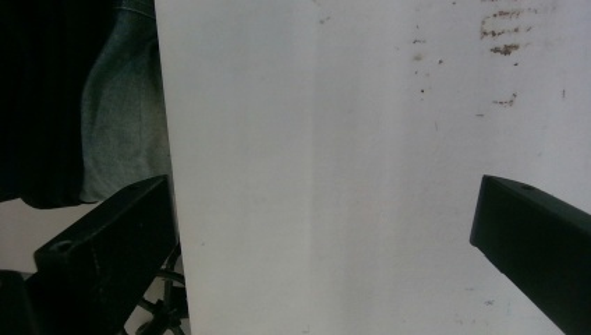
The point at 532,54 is 0.0 cm above the table.
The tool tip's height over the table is 10.7 cm.
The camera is 21.8 cm above the table.
